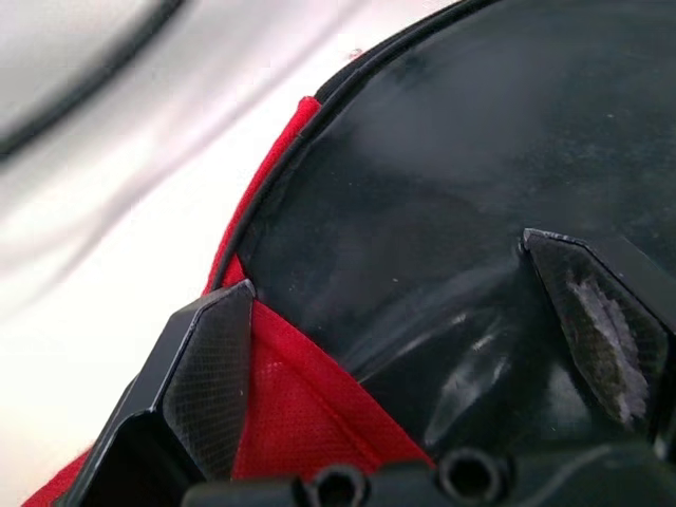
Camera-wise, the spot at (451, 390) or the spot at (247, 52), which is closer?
The spot at (451, 390)
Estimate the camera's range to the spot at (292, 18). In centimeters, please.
14.7 centimeters
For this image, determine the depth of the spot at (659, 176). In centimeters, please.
10.1 centimeters
